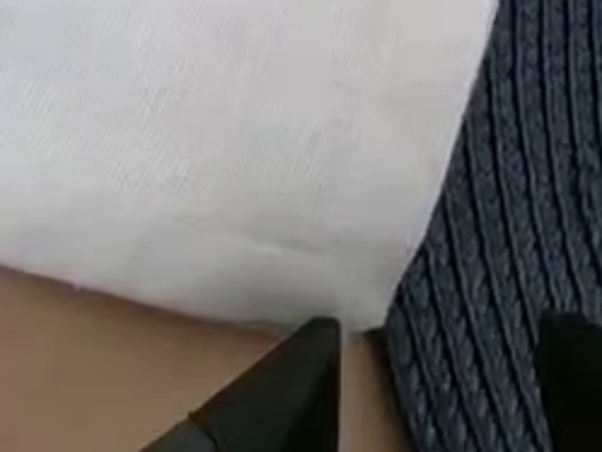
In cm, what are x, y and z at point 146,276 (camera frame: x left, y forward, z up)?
(2.2, 11.5, -0.7)

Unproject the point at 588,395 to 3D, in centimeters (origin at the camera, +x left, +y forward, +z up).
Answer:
(-3.2, 8.3, -1.9)

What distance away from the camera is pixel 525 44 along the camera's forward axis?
13.0 cm

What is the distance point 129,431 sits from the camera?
11.3cm

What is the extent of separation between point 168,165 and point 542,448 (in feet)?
0.241

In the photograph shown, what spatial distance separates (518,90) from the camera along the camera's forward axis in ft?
0.422

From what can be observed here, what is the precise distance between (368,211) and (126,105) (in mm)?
39

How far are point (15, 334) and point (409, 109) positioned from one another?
67mm

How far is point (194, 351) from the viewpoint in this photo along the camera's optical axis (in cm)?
11.6

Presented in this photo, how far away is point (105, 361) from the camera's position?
11.3 centimetres

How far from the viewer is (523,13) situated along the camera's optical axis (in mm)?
130

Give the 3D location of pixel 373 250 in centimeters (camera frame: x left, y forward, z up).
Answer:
(-1.1, 12.1, -0.4)

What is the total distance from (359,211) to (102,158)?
0.039 meters

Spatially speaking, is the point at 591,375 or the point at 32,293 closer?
the point at 591,375

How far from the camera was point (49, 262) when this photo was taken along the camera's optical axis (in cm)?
11.2

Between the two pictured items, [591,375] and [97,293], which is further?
[97,293]

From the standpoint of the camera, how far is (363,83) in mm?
124

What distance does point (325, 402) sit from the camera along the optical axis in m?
0.086

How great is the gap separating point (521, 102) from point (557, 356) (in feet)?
0.169

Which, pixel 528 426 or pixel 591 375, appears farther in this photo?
pixel 528 426

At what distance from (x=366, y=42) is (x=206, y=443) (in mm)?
76
